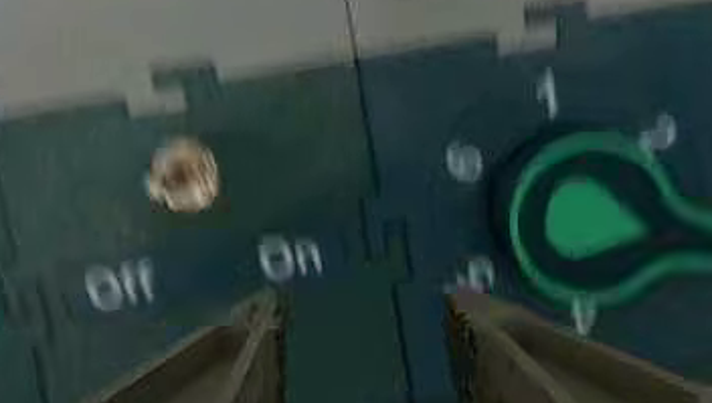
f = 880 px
Prompt: Estimate the camera's range to the spot at 261,102.
Response: 230mm.

Prompt: Estimate the camera's range to the spot at 187,128.
Response: 229mm.

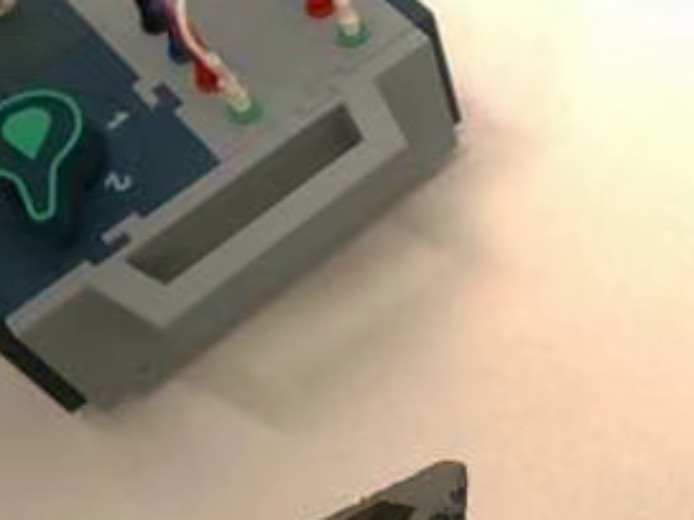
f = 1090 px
Prompt: Estimate the camera's range to the spot at 544,161.
Response: 519mm.

Prompt: Estimate the camera's range to the spot at 534,327.
Response: 474mm.

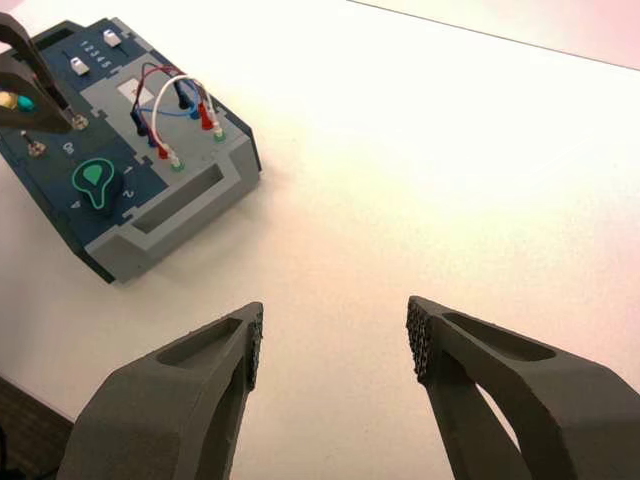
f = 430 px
Prompt: Estimate the camera's range to the spot at 387,234.
Response: 487mm.

Prompt: Estimate the camera's range to the spot at 558,272.
Response: 453mm.

